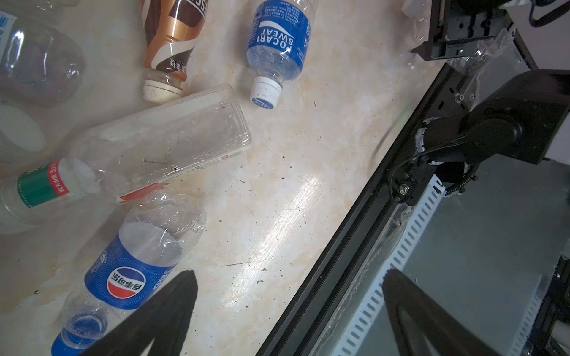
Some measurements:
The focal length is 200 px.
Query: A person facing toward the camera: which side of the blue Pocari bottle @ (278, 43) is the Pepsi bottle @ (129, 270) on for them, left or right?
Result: right
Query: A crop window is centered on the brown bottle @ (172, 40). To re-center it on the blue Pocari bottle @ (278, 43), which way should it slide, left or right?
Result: right
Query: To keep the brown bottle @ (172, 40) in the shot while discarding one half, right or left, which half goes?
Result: right
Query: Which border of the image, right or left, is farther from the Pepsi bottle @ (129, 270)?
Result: right
